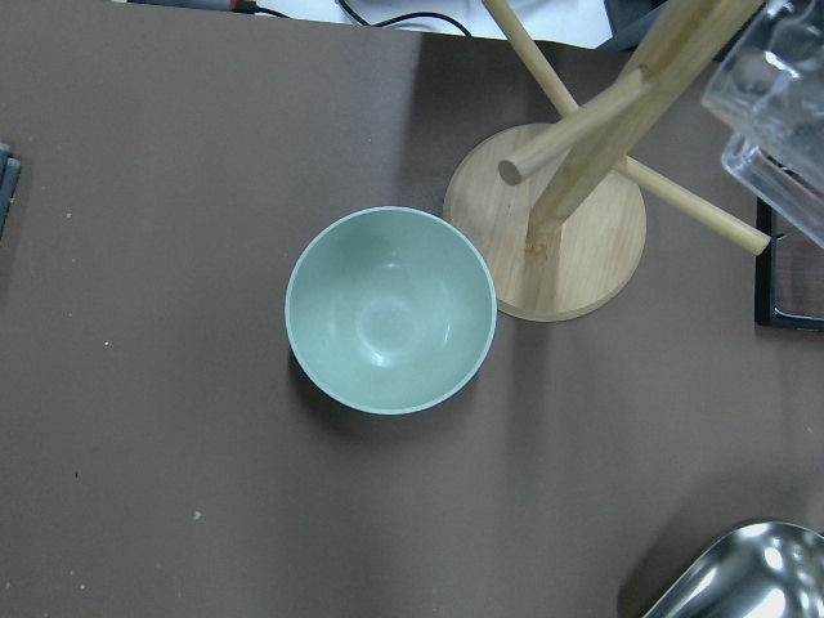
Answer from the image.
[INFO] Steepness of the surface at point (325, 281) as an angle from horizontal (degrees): 55
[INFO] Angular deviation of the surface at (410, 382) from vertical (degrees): 38
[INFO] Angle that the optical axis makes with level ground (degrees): 81
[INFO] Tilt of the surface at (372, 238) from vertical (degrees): 35
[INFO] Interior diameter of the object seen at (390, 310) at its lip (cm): 12.5
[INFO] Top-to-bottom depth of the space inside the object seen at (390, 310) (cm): 4.6
